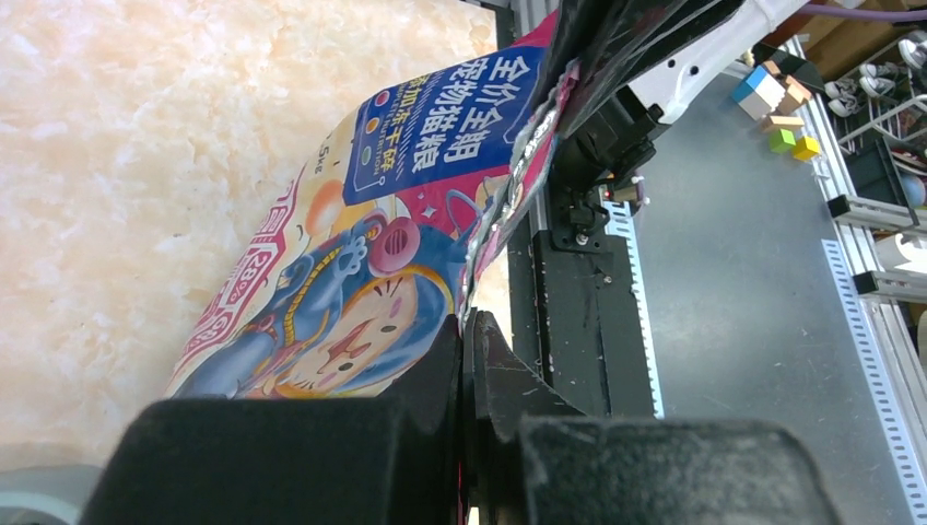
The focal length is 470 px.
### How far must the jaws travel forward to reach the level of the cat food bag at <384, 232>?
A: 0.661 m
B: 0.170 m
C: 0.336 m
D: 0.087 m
D

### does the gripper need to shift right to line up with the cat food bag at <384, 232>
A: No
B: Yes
A

